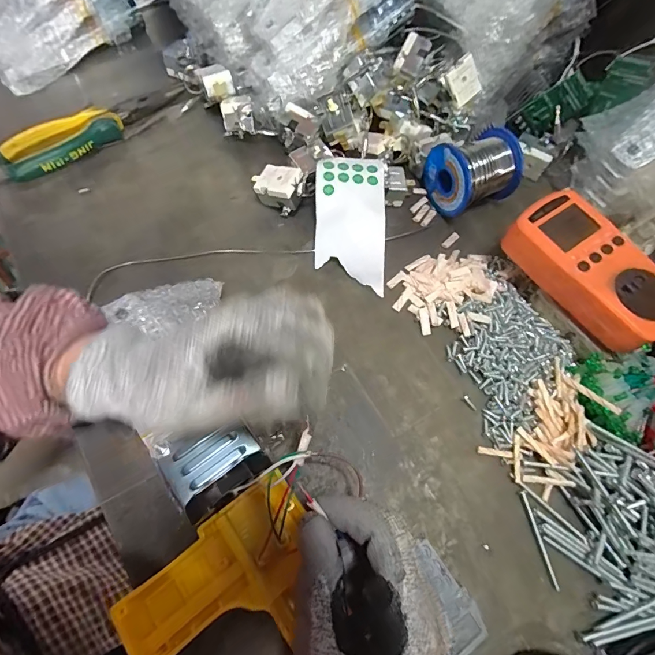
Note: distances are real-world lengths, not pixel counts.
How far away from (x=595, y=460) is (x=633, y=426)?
3.6 centimetres

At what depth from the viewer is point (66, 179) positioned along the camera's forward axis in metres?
0.358

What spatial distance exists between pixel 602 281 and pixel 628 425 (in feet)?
0.342

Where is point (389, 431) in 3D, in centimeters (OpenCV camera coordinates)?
(4.8, 7.9, 29.0)

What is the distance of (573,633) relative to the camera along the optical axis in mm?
244

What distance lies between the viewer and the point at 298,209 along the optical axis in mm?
365

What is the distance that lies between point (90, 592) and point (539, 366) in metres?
0.439

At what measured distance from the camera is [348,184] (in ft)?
1.101

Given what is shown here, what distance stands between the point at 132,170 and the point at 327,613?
0.400m

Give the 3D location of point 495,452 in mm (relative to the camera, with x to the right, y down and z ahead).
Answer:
(127, 94, 286)

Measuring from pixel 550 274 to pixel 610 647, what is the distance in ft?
0.811

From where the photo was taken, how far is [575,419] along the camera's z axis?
0.280 meters

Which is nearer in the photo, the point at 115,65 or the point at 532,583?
the point at 532,583

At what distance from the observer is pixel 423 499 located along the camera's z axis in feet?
0.892

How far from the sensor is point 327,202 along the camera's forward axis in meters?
0.335

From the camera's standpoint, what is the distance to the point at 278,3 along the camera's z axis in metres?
0.339

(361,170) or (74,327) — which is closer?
(74,327)

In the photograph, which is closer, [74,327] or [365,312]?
[74,327]

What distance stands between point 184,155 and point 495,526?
0.427m

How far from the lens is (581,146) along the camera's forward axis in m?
0.356

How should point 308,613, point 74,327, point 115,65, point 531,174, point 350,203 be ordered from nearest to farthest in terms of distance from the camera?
1. point 308,613
2. point 74,327
3. point 350,203
4. point 531,174
5. point 115,65

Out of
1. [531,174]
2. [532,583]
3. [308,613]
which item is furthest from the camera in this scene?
[531,174]

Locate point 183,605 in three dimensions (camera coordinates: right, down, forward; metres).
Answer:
(-0.087, 0.168, 0.228)
